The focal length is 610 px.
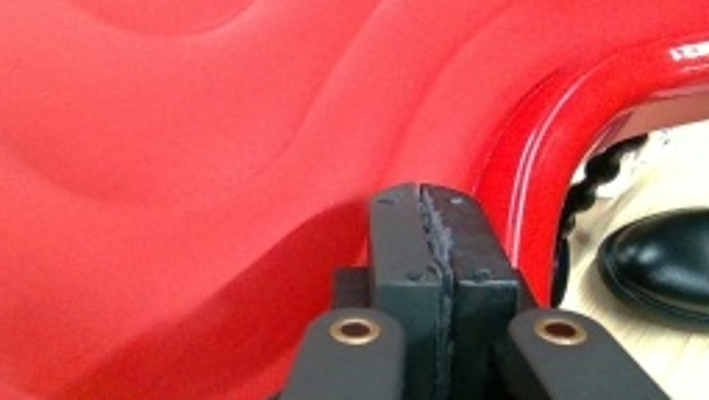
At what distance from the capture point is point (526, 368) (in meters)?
0.07

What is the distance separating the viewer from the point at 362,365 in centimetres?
6.7

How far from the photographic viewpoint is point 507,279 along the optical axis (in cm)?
8.0

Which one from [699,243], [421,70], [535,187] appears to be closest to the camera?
[535,187]

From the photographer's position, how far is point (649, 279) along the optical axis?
0.42 m

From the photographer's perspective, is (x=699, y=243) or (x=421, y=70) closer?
(x=421, y=70)

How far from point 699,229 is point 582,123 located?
36.6 centimetres

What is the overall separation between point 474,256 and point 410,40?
0.07 m

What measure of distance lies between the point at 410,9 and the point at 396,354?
0.300ft

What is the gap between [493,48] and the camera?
0.14 meters

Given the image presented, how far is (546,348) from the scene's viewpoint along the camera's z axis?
0.07 metres

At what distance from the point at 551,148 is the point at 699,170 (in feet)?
1.58

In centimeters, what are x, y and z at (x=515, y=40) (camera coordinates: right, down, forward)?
(3.8, -3.7, 14.3)

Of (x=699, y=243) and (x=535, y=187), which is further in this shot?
(x=699, y=243)

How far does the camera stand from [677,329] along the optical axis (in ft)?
1.46

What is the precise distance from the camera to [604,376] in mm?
64

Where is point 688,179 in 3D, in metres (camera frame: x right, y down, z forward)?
(0.290, -0.018, 0.522)
